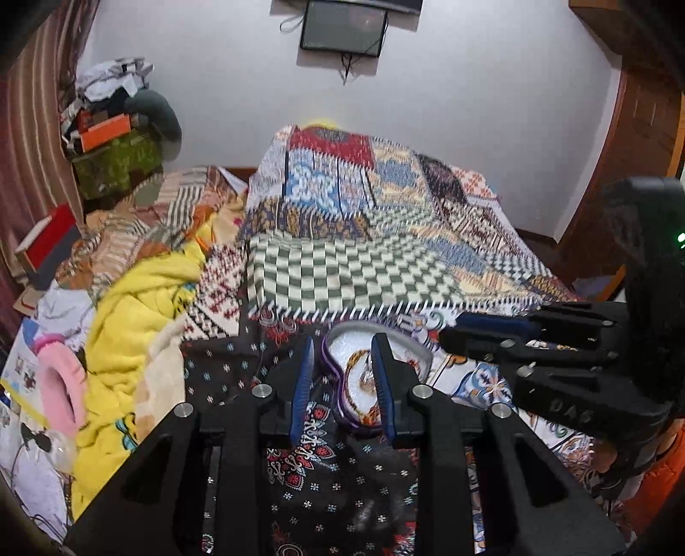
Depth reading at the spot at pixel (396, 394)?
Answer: 7.9 cm
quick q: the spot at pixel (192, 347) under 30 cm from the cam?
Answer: Yes
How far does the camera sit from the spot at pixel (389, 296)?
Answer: 28.4 cm
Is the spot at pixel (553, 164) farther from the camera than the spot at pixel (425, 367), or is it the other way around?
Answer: The spot at pixel (553, 164)
